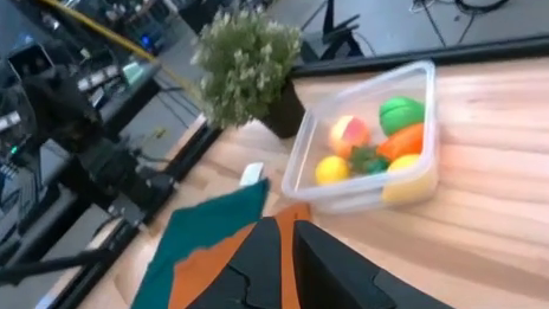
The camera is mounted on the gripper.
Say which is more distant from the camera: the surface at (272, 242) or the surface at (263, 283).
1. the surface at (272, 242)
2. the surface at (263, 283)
1.
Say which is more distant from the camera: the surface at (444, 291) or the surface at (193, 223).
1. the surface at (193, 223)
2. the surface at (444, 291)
1.
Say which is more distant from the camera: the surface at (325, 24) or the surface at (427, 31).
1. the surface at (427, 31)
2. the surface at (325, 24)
1.
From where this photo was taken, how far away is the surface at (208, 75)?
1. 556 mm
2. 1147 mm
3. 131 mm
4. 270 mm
1.
